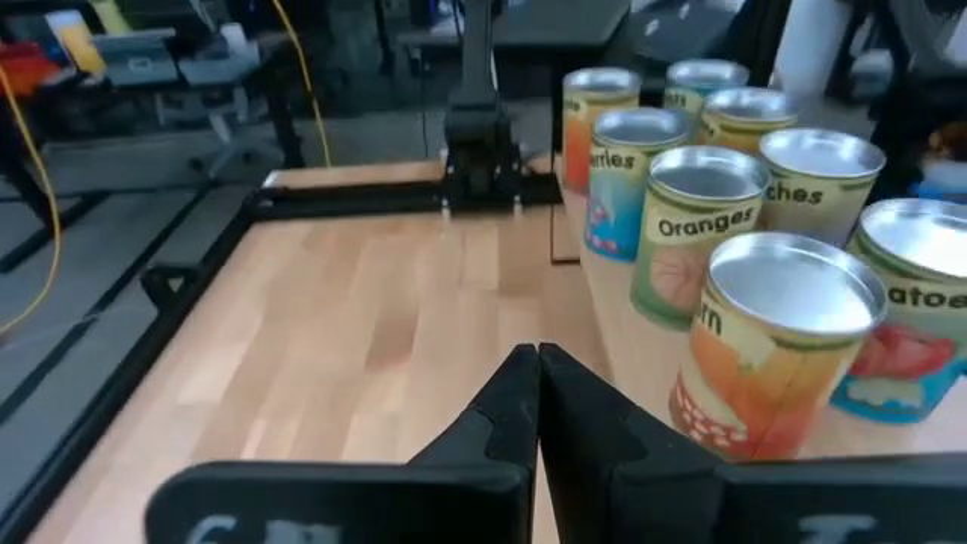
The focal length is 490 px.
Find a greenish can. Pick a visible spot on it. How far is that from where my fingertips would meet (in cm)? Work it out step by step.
Where the fingertips would meet: at (533, 362), depth ≈ 11.0 cm
Greenish can: at (706, 180), depth ≈ 28.1 cm
Forward = object depth − fingertip depth = 28.1 − 11.0 = 17.1 cm
Right of the fingertips ≈ 11.6 cm
Down from the fingertips ≈ -7.5 cm
Straight-line distance = √(forward² + right² + down²) = √(17.1² + 11.6² + (-7.5)²) = 22.0 cm
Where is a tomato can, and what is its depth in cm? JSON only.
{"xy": [908, 241], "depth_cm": 23.1}
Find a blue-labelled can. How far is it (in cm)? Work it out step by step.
Position in the image: (636, 133)
Edges: (591, 248), (650, 107)
Size in pixels = √((650 − 591)² + (248 − 107)²) = 153 px
Actual size ≈ 11.4 cm
Distance from the camera = focal length × actual size ÷ size in pixels = 490 × 11.4 ÷ 153 = 36.5 cm
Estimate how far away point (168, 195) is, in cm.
268.0
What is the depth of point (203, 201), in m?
2.57
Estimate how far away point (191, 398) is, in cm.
49.3
